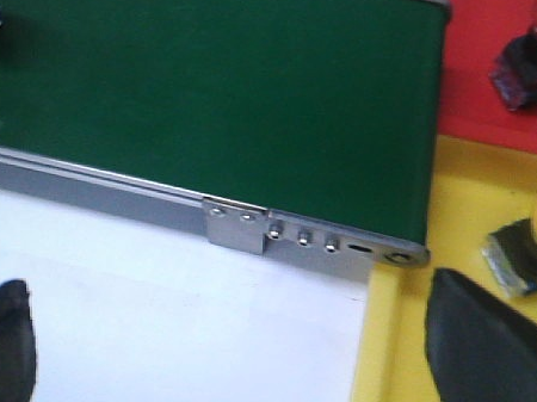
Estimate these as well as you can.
jaw tips to the yellow tray seen at (486, 185) forward along the tool axis: 0.241 metres
L/R of the yellow tray seen at (486, 185) w.r.t. gripper: Right
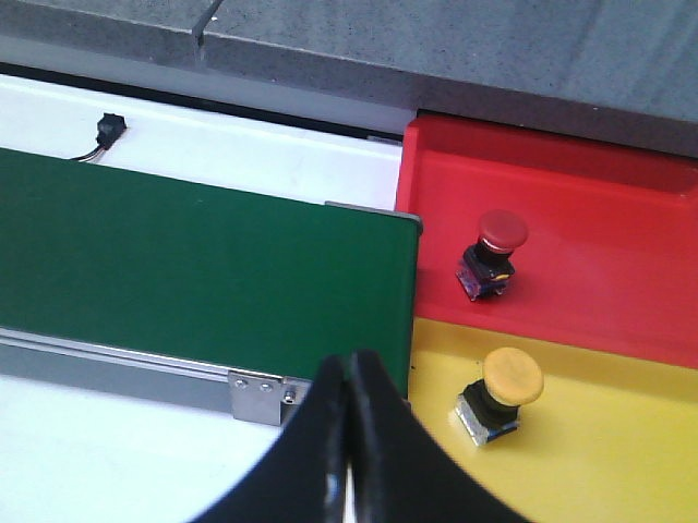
jaw tips to the red button seen at (503, 229) forward along the tool axis: 0.293 metres
L/R of the yellow plastic tray seen at (604, 449) w.r.t. gripper: Right
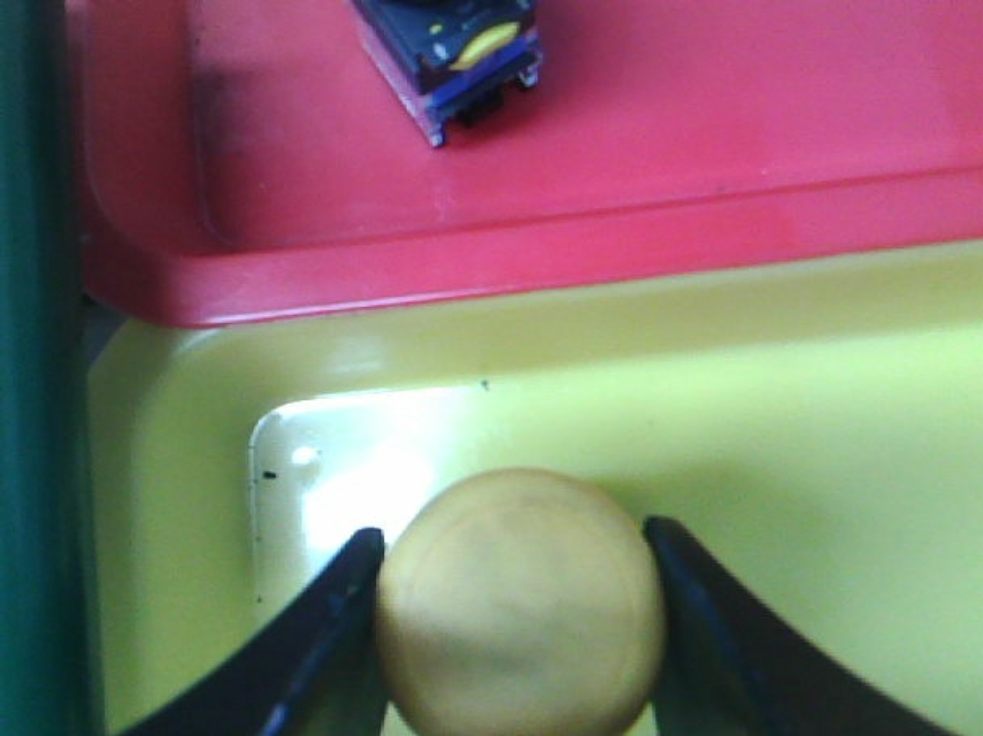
jaw tips to the red tray seen at (694, 136) forward along the tool axis: 0.102 metres
L/R of the yellow plastic tray seen at (827, 412) w.r.t. gripper: Right
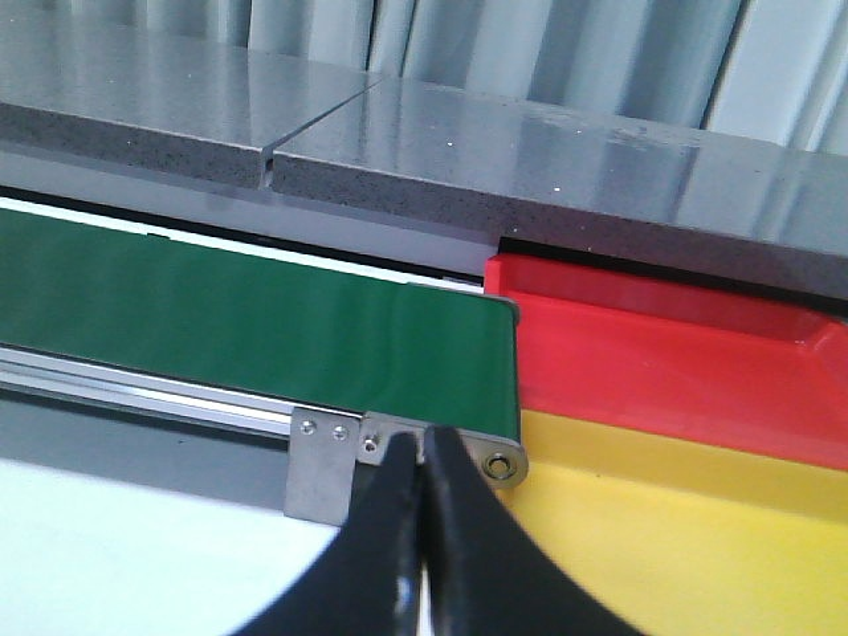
jaw tips to the long matte green belt seen at (149, 304) forward along the tool axis: 0.248 metres
L/R of the yellow plastic tray seen at (693, 537) w.r.t. gripper: Right
